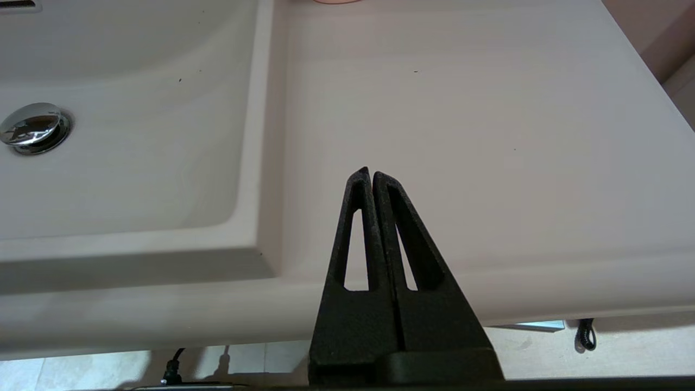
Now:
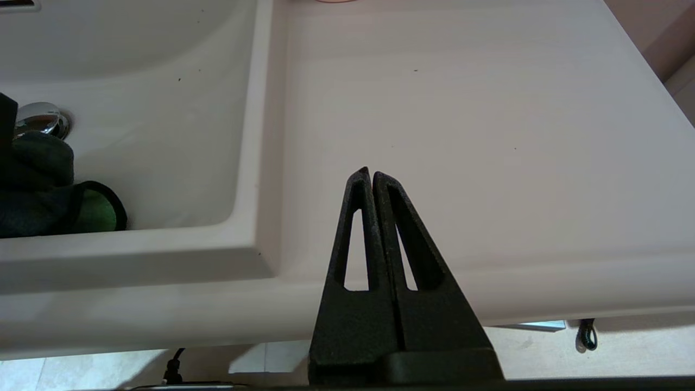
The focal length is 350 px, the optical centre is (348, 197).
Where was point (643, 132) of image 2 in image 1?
[641, 133]
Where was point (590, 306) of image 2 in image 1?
[590, 305]
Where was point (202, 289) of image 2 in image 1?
[203, 289]
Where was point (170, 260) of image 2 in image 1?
[172, 260]
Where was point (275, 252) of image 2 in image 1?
[276, 252]
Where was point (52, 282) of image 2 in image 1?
[53, 282]
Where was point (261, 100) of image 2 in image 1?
[262, 101]
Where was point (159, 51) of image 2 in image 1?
[160, 52]
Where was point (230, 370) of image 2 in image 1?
[229, 371]
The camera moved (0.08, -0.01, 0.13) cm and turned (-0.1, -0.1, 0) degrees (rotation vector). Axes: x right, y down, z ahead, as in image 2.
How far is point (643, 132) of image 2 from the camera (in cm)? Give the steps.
Same point in image 1: (641, 133)
Lens distortion: small
Without the rotation = (641, 133) rotated by (0.1, 0.1, 0) degrees = (642, 132)
Parallax in x = 642 - 643 = -1 px, too small to triangulate
Depth ~ 30.0 cm
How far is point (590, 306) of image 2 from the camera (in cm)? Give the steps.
Same point in image 1: (590, 305)
Lens distortion: small
Without the rotation = (590, 305) rotated by (0.1, 0.1, 0) degrees = (591, 304)
Parallax in y = 304 - 306 = -2 px, too small to triangulate
Depth ~ 23.4 cm
